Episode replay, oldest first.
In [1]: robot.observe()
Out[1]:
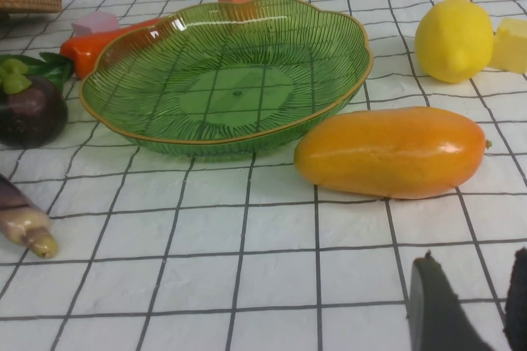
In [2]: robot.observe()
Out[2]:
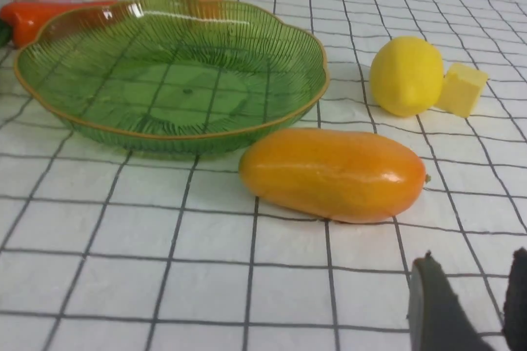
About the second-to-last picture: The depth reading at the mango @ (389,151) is 26.5 cm.
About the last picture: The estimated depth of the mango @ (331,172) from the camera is 26.5 cm.
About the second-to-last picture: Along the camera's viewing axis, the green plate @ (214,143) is 30.1 cm out.
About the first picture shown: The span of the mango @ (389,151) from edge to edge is 5.6 cm.
